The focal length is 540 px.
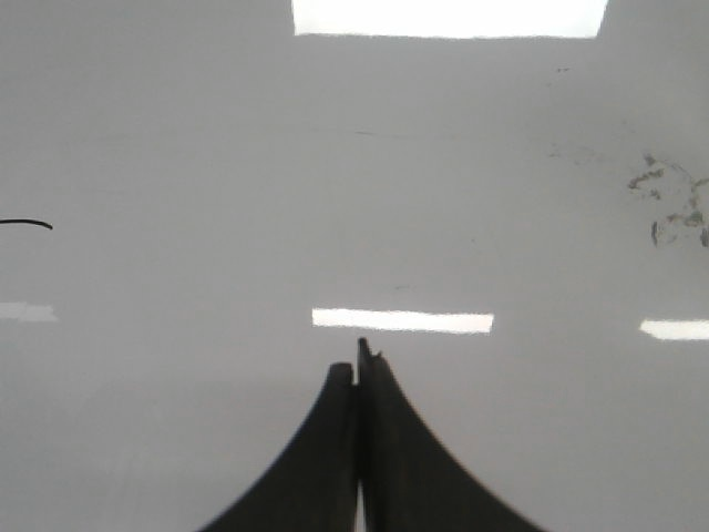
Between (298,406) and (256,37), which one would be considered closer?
(298,406)

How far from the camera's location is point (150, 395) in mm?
327

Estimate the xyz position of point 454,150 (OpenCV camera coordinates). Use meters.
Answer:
(0.066, -0.066, 0.348)

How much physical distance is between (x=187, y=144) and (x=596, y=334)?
0.279 meters

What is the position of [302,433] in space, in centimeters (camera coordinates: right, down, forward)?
(-0.7, 2.8, 8.4)

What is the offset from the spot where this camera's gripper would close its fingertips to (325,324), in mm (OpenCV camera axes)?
(-19, 11, 216)

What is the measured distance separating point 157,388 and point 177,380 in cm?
1.2

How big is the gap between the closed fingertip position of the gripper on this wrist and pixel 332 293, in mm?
219

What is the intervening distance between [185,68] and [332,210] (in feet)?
0.443

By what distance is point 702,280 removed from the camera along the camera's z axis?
1.094 ft

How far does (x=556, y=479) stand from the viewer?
31.7 centimetres

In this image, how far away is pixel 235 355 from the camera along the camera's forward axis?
12.99 inches

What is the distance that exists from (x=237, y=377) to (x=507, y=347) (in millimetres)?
163

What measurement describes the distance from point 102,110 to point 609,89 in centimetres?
32.6

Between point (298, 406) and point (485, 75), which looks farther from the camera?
point (485, 75)

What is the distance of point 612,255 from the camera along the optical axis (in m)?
0.337

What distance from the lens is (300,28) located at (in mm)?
361

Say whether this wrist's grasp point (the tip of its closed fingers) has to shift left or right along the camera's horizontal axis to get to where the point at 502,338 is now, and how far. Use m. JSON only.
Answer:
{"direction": "right", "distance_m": 0.088}

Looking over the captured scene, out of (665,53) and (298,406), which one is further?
(665,53)

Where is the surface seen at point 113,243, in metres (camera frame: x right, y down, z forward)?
(-0.148, -0.006, 0.342)

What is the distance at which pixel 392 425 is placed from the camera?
0.085 meters

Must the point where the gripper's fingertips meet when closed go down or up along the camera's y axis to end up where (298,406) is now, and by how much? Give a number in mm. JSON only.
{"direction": "down", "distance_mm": 59}

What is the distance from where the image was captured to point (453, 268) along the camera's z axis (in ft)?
1.104

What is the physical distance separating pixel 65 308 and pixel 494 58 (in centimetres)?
31.2

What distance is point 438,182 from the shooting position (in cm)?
34.5
